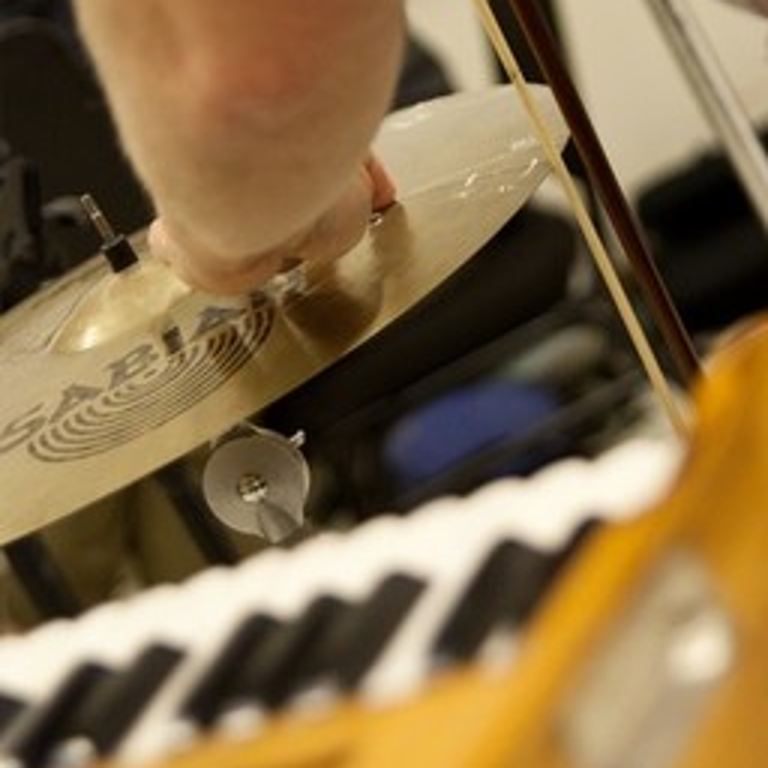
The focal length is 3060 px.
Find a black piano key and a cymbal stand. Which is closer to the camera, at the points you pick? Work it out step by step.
Black piano key: pixel (499, 598), depth: about 97.8 cm
Cymbal stand: pixel (682, 34), depth: about 184.0 cm
Compare the depths: 97.8 < 184.0
Closer to the camera: black piano key
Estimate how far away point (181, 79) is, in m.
1.093
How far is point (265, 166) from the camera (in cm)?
113.3
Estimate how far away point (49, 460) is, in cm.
159.8
